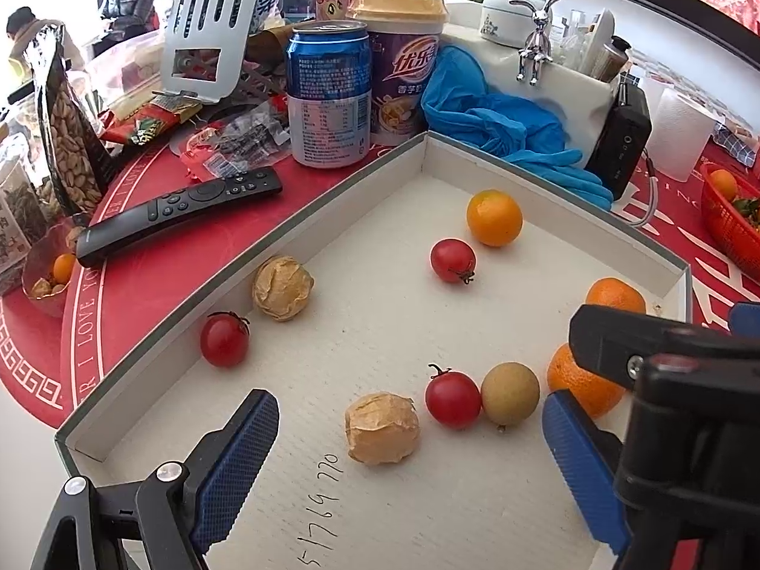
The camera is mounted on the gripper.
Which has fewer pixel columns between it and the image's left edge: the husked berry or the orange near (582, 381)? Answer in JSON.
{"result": "the husked berry"}
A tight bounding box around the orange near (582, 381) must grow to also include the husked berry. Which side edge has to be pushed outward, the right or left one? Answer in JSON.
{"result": "left"}
